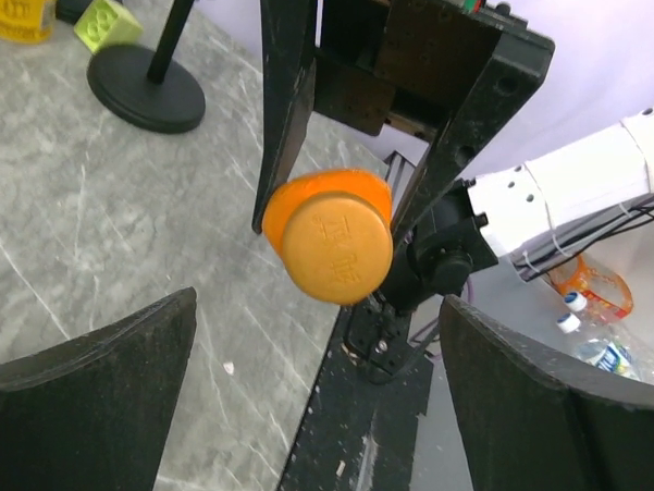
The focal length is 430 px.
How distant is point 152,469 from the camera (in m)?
0.115

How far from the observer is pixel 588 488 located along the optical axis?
0.210ft

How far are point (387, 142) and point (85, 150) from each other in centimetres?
44.9

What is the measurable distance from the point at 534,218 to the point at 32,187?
1.315 feet

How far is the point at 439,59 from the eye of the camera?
17.0 cm

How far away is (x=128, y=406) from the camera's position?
101 millimetres

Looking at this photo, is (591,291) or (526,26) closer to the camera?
(526,26)

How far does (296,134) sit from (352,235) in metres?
0.084

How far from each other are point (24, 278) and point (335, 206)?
25.3 cm

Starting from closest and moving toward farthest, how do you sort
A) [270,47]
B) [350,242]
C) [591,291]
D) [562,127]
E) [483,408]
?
[483,408] → [350,242] → [270,47] → [562,127] → [591,291]

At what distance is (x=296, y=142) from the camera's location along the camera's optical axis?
21.6cm

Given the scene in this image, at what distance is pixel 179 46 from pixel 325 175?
0.444 metres

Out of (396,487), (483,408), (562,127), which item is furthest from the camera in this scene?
(562,127)

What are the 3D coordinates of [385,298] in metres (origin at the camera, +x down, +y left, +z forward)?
(0.058, -0.064, 0.459)

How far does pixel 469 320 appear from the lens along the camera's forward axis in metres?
0.115

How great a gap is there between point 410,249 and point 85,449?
37.1 cm

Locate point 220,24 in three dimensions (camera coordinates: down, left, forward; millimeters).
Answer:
(-325, 157, 631)

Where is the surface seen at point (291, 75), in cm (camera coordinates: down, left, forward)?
(-7.0, 1.5, 17.6)

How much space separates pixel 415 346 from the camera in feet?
1.519

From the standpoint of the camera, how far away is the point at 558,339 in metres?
0.673

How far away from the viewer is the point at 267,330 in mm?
374

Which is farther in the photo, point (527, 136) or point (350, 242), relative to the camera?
point (527, 136)

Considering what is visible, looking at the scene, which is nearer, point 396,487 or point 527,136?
point 396,487
